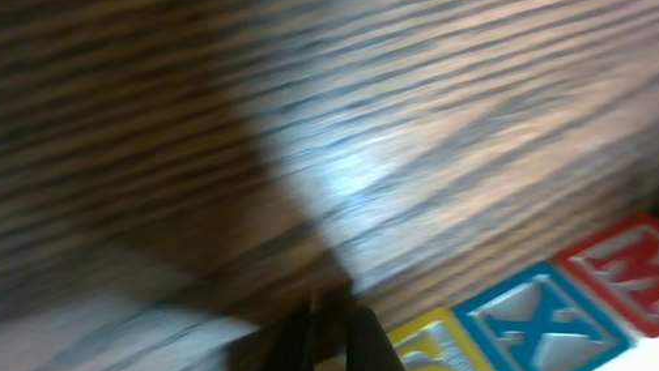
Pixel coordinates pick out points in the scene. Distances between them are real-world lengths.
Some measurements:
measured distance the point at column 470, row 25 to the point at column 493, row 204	0.042 meters
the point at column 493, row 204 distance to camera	0.098 meters
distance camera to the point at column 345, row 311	0.101 meters
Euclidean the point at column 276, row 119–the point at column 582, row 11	0.061 meters
